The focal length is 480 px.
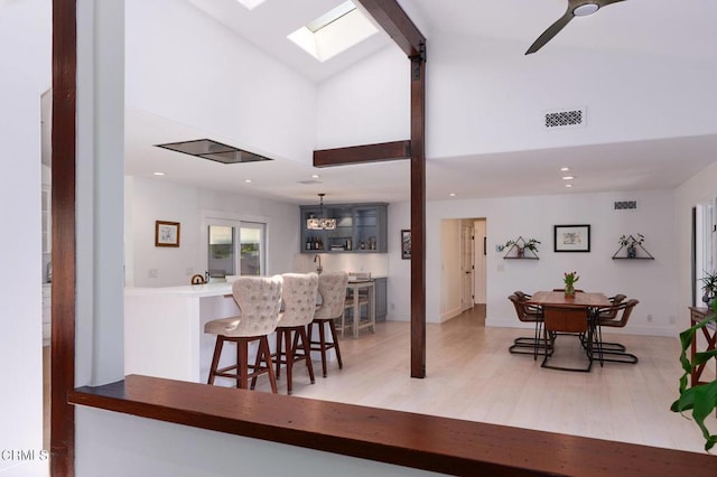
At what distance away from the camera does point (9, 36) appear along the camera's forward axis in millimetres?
2660

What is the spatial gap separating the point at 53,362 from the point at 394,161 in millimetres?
4225

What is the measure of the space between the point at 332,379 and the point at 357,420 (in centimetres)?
391

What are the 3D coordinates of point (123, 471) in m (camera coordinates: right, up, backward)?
(-0.70, -0.70, -1.44)

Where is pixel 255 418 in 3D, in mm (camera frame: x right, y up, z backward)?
(-262, -459, -1229)

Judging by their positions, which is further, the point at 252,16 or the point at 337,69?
the point at 337,69

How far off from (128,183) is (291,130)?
7.92 ft

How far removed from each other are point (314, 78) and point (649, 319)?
6.34 meters

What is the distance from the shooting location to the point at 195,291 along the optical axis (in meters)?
3.81

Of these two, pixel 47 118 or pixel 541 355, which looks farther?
pixel 541 355

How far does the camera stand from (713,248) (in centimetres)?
540

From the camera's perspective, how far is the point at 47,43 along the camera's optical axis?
2822 mm

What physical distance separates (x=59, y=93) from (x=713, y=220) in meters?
6.31

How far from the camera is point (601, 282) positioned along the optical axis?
7.93 metres

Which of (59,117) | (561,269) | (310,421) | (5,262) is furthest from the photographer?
(561,269)

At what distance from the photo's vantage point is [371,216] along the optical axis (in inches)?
375

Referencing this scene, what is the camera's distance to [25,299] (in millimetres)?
2812

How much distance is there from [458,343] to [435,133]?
3345 mm

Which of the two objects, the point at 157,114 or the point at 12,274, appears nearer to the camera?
the point at 12,274

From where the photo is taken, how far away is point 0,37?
262 cm

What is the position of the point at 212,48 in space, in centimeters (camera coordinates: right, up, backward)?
(-119, 155, -393)

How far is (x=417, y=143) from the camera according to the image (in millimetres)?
4906

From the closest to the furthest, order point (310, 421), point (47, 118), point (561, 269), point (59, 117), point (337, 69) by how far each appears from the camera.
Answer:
point (310, 421) → point (59, 117) → point (47, 118) → point (337, 69) → point (561, 269)
